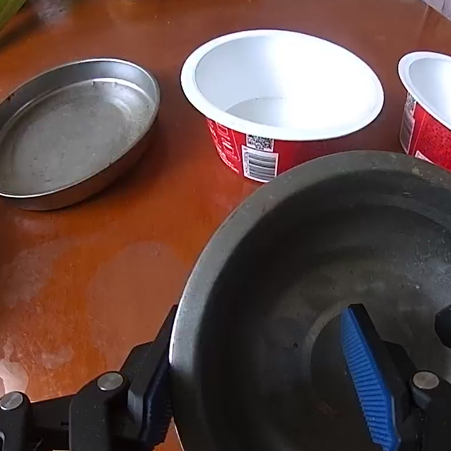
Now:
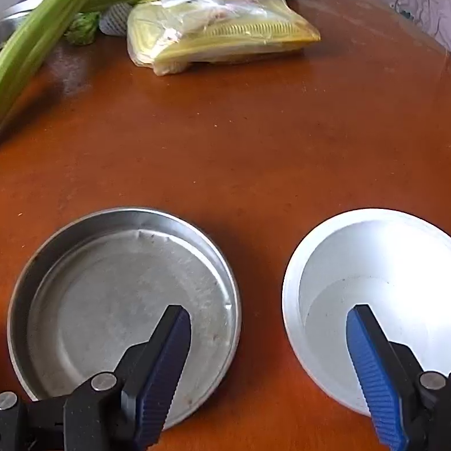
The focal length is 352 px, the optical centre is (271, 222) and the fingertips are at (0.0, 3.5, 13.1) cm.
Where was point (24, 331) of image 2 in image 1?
out of view
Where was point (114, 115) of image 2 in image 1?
[87, 26]
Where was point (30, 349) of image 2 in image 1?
out of view
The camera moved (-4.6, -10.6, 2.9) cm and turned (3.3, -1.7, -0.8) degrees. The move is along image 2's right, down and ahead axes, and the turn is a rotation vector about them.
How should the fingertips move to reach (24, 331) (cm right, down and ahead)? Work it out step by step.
In image 1: out of view, so can't triangulate
Depth by eye ≈ 16.3 cm
Right of the camera ≈ -14.5 cm
Down from the camera ≈ 6.4 cm
Offset = (right, down, depth) − fingertips = (-14.5, 6.4, 16.3) − (0.0, 3.5, 13.1) = (-14.5, 2.9, 3.2) cm
Between the fingers? no
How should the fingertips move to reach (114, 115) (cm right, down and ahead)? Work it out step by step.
In image 1: (87, 26)
Lens distortion: too large to triangulate
Depth by eye ≈ 30.4 cm
Right of the camera ≈ -15.1 cm
Down from the camera ≈ -10.3 cm
Offset = (right, down, depth) − fingertips = (-15.1, -10.3, 30.4) − (0.0, 3.5, 13.1) = (-15.1, -13.8, 17.3) cm
Between the fingers? no
